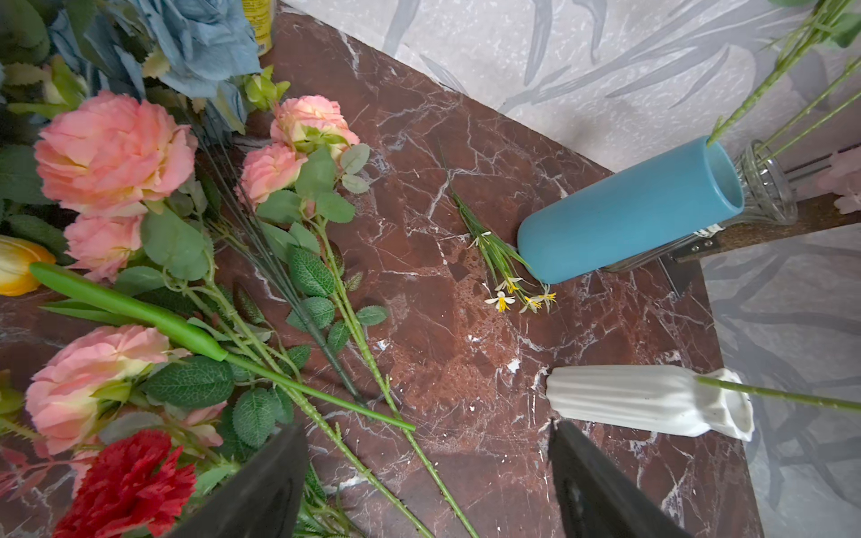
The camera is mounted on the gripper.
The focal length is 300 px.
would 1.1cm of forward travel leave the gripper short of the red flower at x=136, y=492 Yes
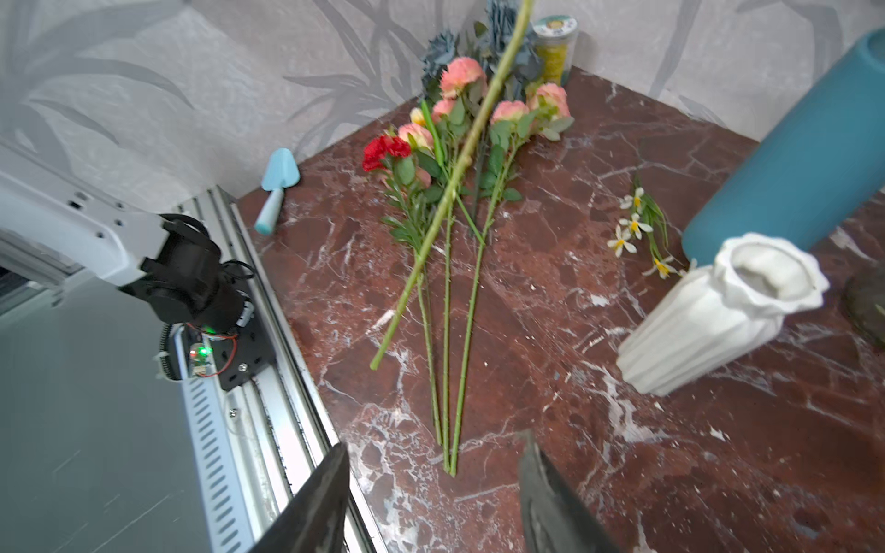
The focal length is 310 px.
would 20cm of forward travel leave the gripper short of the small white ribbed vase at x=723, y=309 No
